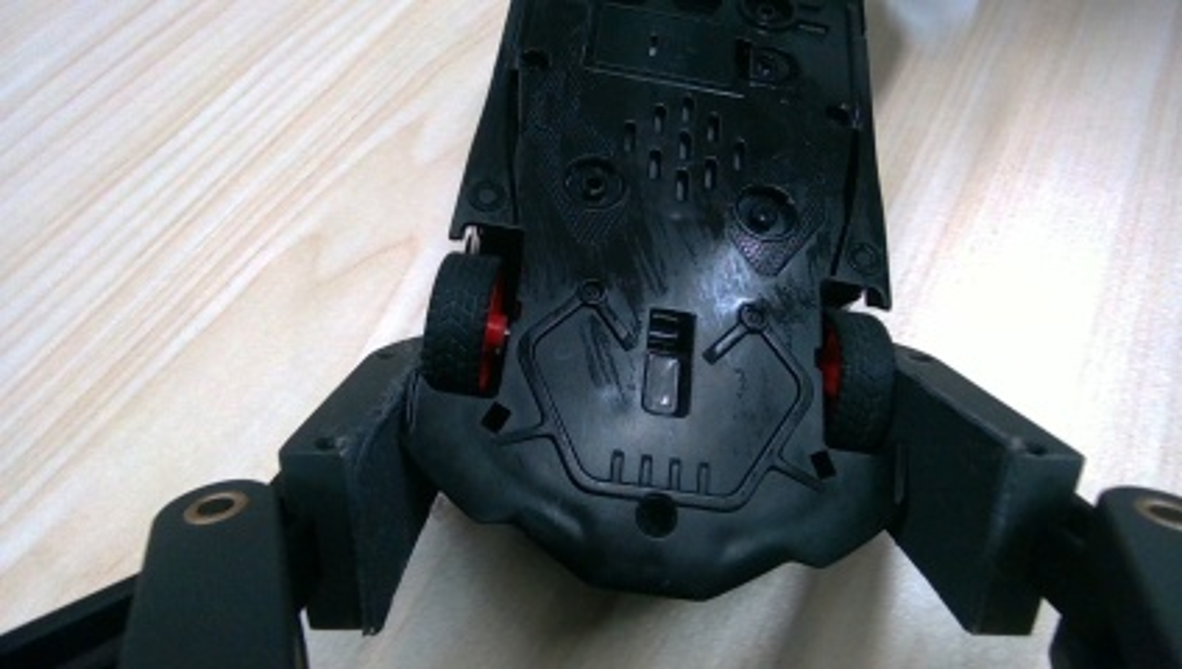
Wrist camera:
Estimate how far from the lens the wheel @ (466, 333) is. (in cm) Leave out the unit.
7.4

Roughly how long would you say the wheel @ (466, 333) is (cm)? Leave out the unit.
1.8

